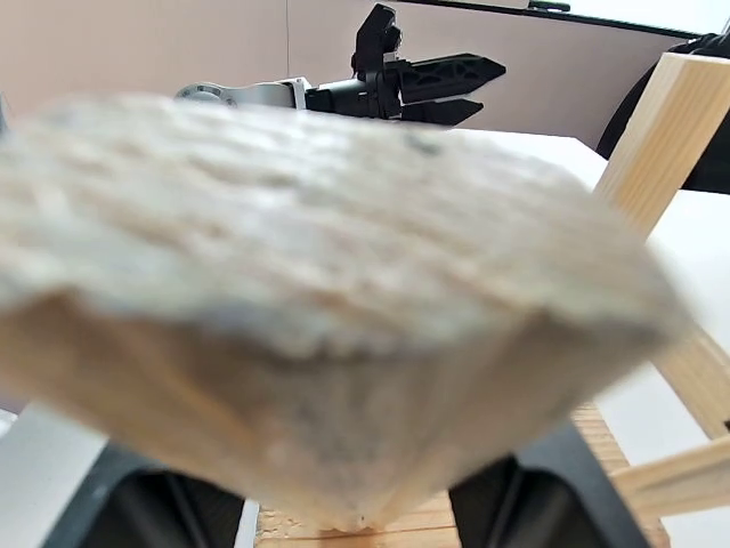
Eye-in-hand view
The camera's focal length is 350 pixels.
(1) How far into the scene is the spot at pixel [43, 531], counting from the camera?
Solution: Looks like 18.5 centimeters.
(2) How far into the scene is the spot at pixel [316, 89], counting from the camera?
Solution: Looks like 30.7 centimeters.
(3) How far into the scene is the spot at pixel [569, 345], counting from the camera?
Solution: Looks like 4.4 centimeters.
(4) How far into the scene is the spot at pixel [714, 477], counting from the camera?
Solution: Looks like 11.1 centimeters.
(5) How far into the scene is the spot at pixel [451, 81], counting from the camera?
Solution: Looks like 28.2 centimeters.
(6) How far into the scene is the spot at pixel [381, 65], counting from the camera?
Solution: Looks like 30.1 centimeters.
